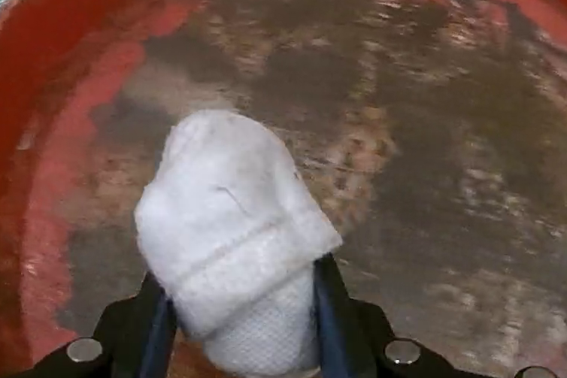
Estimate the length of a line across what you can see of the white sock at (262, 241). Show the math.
Real size ≈ 4.0 cm
Endpoints: (170, 298), (320, 207)
Apparent size = sqrt((320 - 170)^2 + (298 - 207)^2) = 175 px
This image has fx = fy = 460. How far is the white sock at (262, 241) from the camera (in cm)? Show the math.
Distance = focal length * real size / apparent size = 460 * 4.0 / 175 = 10.5 cm
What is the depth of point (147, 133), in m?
0.165
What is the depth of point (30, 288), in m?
0.137
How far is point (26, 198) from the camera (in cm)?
15.4
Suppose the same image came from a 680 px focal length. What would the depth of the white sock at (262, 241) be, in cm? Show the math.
Distance = focal length * real size / apparent size = 680 * 4.0 / 175 = 15.5 cm
